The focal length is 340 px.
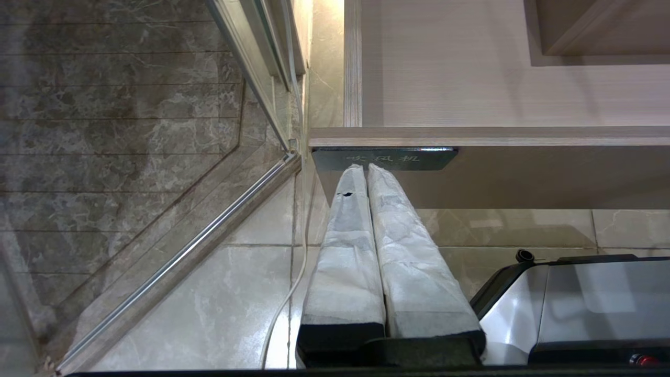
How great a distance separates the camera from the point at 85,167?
0.61 m

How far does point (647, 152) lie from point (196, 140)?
2.017ft

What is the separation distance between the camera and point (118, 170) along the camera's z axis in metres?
0.61

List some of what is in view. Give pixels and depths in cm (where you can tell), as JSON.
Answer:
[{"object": "metal rail", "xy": [178, 256], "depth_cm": 56.1}, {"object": "thin white cable", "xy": [303, 264]}]

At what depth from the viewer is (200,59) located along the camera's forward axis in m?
0.67

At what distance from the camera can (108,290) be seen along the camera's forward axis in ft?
1.84

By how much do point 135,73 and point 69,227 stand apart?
12.27 inches

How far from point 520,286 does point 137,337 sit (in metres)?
0.57

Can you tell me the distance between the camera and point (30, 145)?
2.069 ft

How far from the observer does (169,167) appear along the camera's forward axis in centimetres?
60.9

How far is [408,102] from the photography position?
15.44 inches

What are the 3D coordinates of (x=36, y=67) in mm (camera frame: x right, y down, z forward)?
(-594, -244, 675)

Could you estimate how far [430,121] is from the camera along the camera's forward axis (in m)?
0.39

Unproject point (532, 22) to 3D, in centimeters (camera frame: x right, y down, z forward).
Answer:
(23.6, -20.1, 40.5)

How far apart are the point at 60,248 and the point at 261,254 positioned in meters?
0.35

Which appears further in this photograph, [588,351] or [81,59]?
[81,59]

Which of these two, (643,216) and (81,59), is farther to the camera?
(81,59)

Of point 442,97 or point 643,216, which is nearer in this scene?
point 442,97
